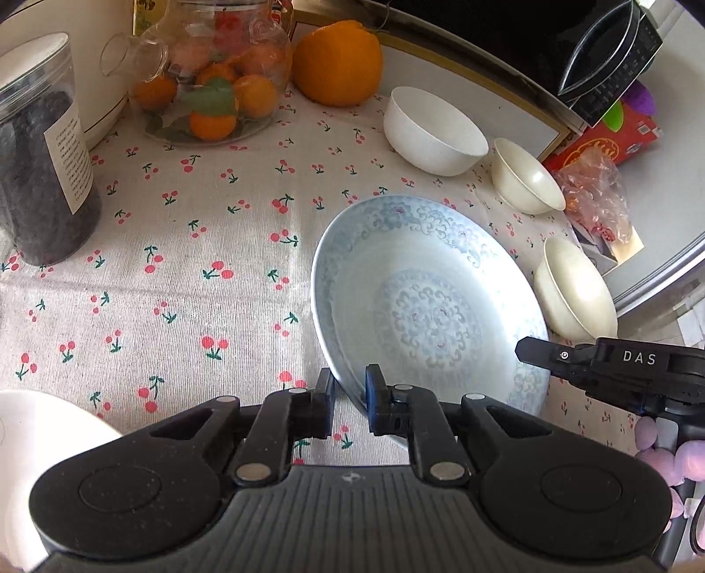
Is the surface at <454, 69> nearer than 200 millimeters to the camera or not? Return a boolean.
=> False
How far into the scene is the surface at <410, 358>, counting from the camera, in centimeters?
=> Approx. 18.9 centimeters.
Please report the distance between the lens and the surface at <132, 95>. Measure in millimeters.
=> Approx. 174 millimeters.
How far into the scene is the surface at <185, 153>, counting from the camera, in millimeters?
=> Approx. 202 millimeters.
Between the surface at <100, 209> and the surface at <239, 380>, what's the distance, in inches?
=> Approx. 5.8 inches.
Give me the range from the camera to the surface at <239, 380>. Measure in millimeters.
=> Approx. 153 millimeters.
